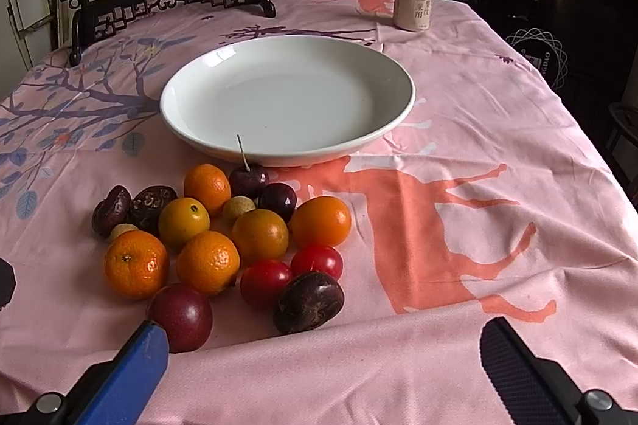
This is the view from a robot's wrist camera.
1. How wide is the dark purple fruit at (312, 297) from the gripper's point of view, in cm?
About 2.9 cm, judging by the image.
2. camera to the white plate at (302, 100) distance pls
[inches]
15.0 in.
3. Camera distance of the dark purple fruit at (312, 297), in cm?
It's roughly 19.3 cm from the lens.
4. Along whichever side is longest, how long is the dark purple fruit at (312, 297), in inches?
It comes to about 1.7 in.
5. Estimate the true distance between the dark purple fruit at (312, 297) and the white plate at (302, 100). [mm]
I get 250 mm.
